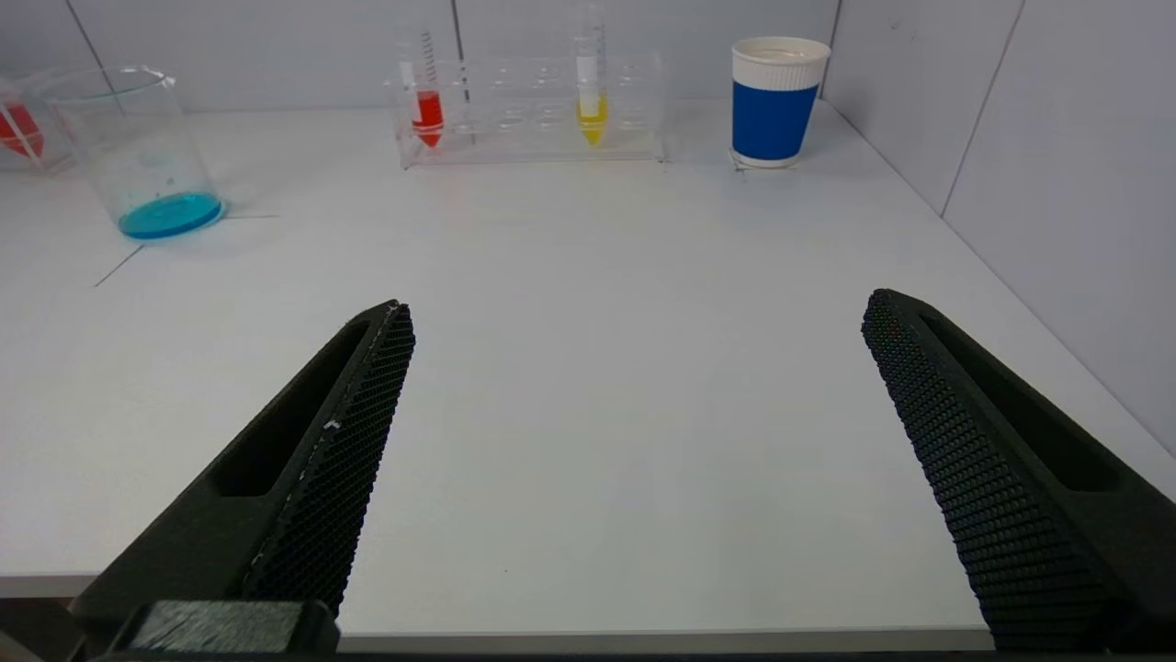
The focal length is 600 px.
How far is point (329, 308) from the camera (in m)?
0.368
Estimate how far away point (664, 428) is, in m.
0.284
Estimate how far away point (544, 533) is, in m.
0.240
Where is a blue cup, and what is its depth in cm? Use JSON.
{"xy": [777, 62], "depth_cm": 45.4}
